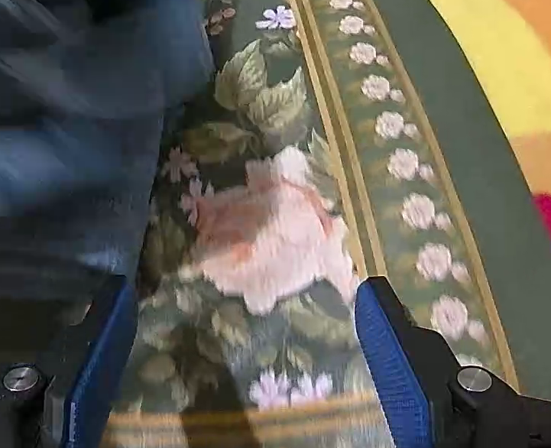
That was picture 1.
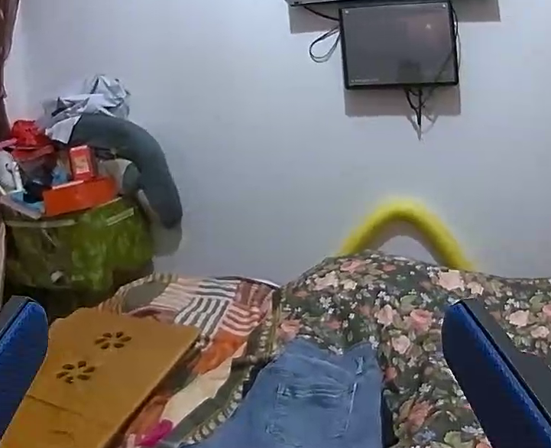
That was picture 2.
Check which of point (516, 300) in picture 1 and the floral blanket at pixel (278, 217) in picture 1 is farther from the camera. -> The floral blanket at pixel (278, 217) in picture 1
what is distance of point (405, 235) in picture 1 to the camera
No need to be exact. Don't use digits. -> Fifteen centimetres
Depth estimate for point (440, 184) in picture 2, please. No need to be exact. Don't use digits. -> One hundred sixty-three centimetres
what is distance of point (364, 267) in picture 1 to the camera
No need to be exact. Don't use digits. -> Fifteen centimetres
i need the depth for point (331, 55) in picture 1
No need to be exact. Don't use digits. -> Nineteen centimetres
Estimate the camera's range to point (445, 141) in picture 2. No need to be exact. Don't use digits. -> One hundred fifty-nine centimetres
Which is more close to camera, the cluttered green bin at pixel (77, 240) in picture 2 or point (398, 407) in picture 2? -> Point (398, 407) in picture 2
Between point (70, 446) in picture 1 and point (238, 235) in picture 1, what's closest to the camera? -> Point (70, 446) in picture 1
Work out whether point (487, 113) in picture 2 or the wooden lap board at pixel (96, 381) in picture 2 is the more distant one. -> Point (487, 113) in picture 2
